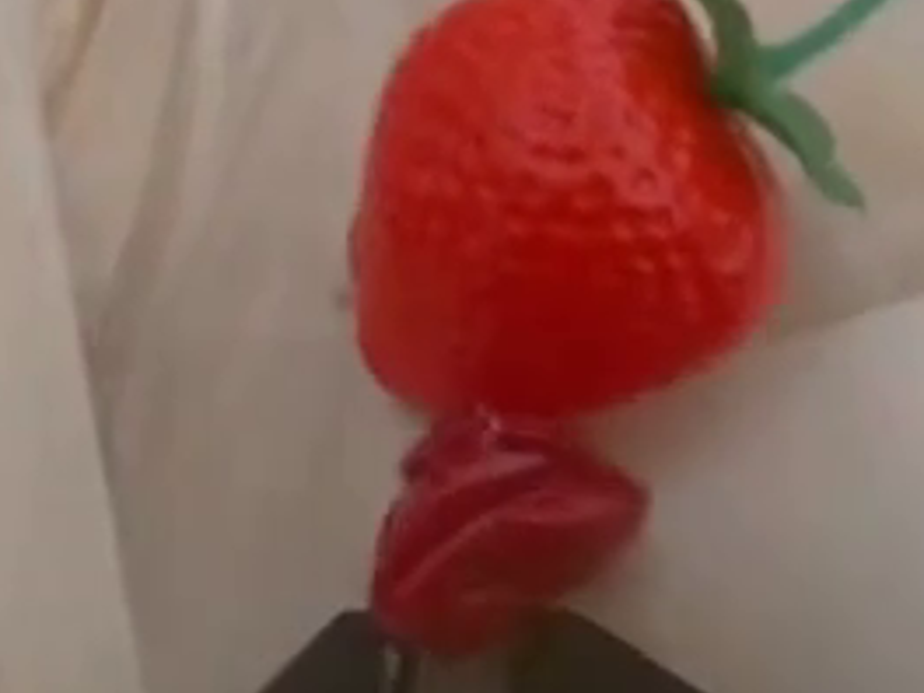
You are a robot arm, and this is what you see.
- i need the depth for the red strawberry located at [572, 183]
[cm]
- 8.2 cm
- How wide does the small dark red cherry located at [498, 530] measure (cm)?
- 2.2 cm
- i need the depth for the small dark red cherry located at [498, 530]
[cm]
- 8.7 cm
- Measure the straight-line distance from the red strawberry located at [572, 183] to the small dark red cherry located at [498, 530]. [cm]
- 2.6 cm
